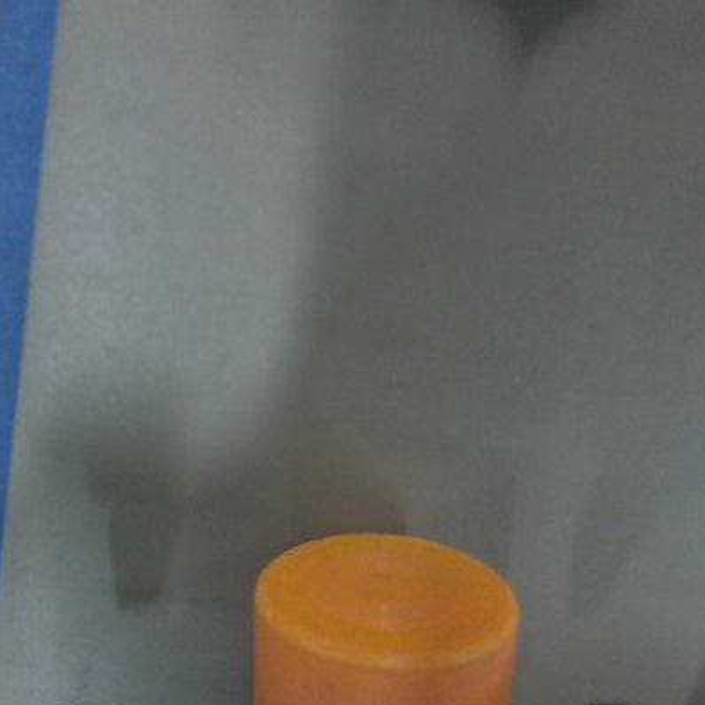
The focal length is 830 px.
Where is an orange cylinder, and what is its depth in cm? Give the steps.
Location: (384, 632)
Edge pixels: (254, 695), (509, 695)
Apparent size = 509 − 254 = 255 px
Physical size ≈ 4.5 cm
Distance = focal length × physical size / apparent size = 830 × 4.5 / 255 = 14.6 cm
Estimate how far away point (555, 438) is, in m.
0.164
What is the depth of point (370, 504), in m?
0.167
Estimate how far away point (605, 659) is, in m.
0.180
